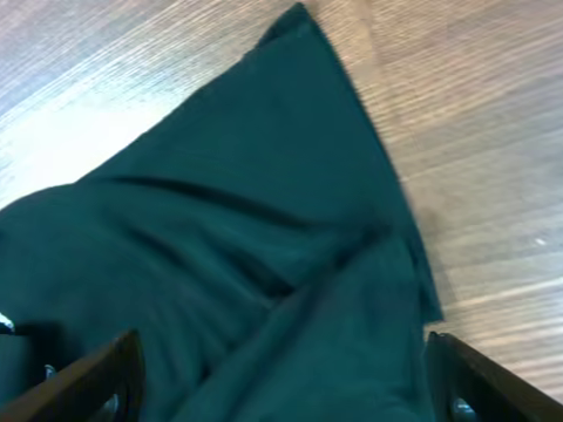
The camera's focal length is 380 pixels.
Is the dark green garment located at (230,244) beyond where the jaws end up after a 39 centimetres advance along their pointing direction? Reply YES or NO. NO
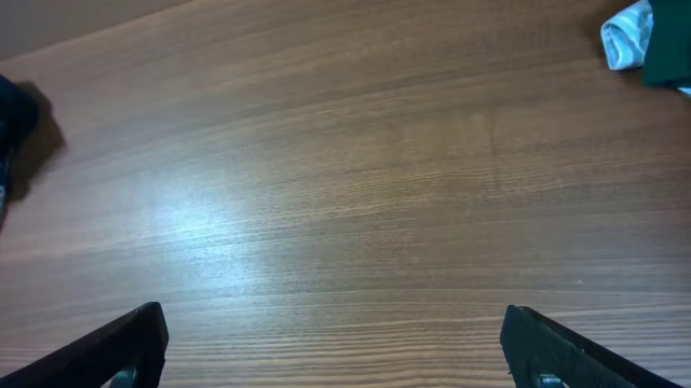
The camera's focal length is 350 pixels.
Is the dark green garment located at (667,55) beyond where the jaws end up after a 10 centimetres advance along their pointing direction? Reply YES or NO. YES
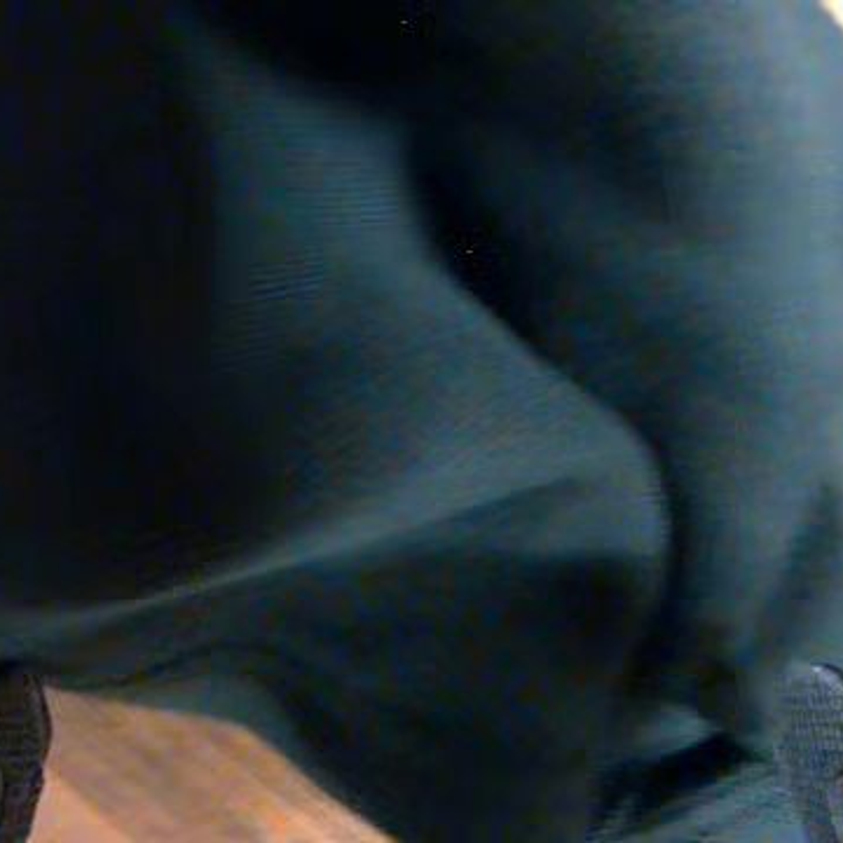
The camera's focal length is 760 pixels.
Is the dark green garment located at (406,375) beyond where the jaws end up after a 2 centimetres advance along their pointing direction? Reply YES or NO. YES
